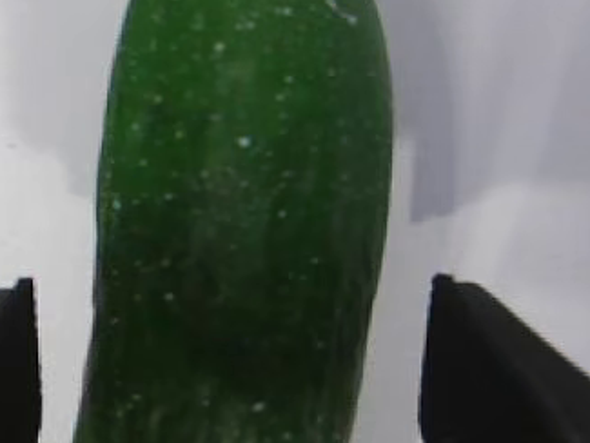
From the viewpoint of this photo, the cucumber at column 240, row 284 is 11.9 cm away.
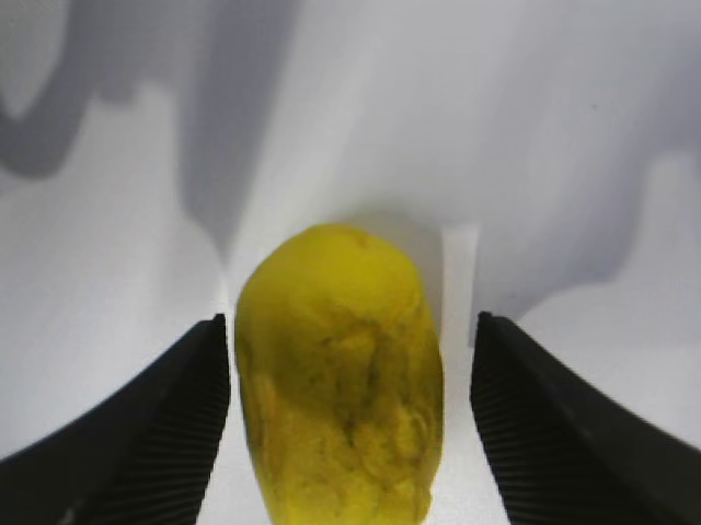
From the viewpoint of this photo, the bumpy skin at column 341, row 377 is 10.6 cm away.
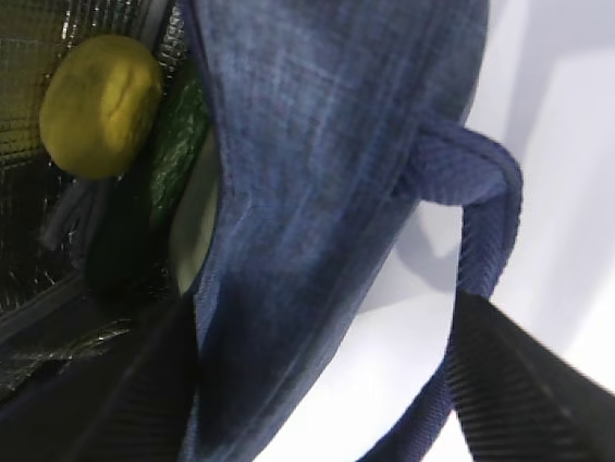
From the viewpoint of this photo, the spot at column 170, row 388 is 10.4 cm away.
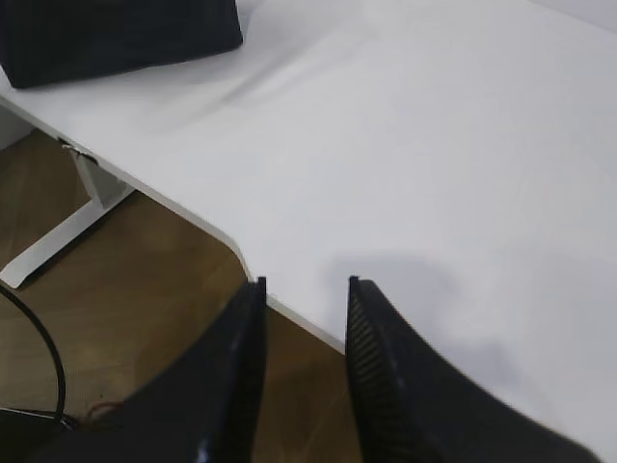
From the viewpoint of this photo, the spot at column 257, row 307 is 10.1 cm away.
